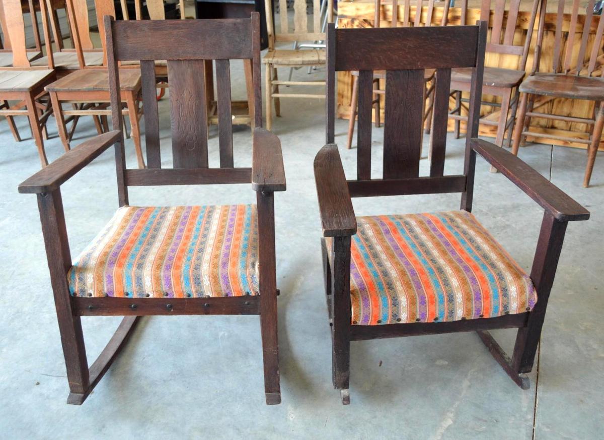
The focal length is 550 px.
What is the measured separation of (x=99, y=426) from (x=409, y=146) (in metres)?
1.15

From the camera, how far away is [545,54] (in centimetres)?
316

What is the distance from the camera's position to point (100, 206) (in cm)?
266

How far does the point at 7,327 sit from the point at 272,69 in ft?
7.75

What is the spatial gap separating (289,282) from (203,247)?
0.69m

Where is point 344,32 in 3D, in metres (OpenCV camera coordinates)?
(0.12, -0.52, 1.51)

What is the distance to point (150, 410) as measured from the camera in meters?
1.49

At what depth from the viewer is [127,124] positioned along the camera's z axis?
149 inches

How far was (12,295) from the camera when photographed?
198 centimetres

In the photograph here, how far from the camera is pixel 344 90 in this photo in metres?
3.72

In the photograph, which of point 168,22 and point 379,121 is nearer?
point 168,22

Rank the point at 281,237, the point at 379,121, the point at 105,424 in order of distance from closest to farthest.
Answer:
the point at 105,424
the point at 281,237
the point at 379,121

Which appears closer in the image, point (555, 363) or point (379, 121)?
point (555, 363)

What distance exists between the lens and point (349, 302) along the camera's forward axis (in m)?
1.29

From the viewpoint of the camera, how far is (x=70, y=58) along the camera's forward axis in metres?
3.46

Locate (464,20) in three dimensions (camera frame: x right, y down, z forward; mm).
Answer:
(884, -1082, 2965)

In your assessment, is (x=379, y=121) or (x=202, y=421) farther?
(x=379, y=121)

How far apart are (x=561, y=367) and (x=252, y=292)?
3.19ft

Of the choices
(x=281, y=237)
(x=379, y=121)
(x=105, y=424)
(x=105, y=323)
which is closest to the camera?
(x=105, y=424)

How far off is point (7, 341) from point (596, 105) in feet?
10.0

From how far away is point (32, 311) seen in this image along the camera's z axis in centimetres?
189

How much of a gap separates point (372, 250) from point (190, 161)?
0.63m

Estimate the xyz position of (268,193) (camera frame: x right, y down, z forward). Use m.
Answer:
(-0.08, -0.06, 1.25)
